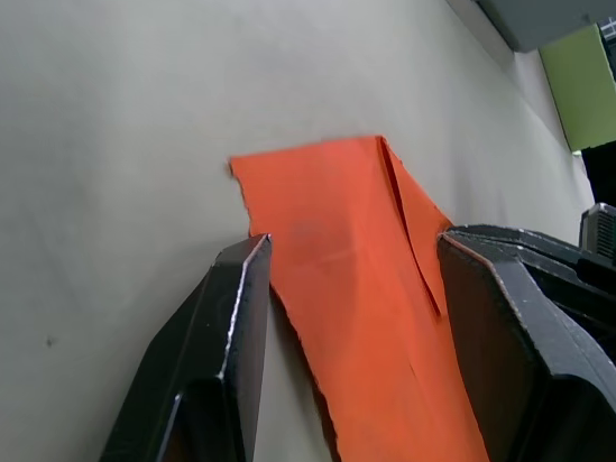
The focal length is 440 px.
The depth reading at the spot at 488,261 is 75mm.
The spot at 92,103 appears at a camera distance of 84mm.
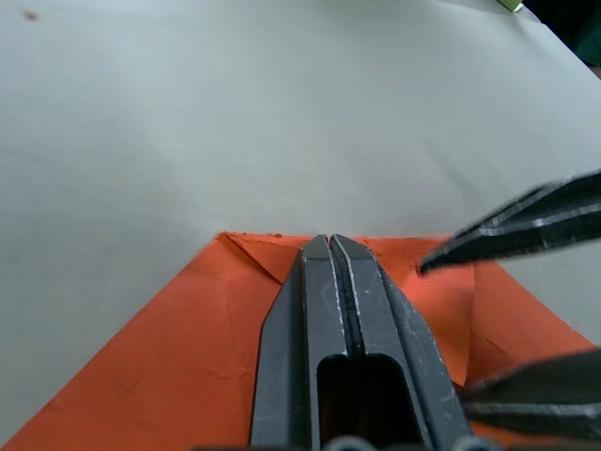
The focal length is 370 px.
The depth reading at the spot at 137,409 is 67mm.
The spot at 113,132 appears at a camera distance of 105mm.
